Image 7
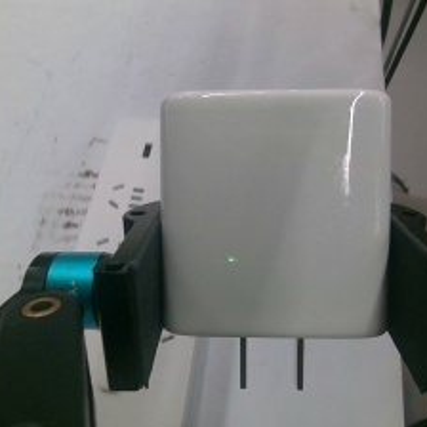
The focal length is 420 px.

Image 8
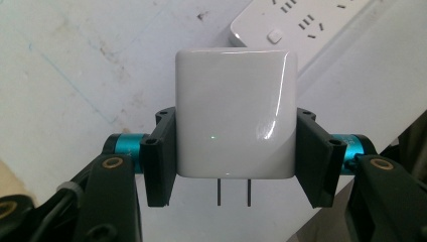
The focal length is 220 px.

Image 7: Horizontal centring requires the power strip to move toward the right.
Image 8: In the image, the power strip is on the right.
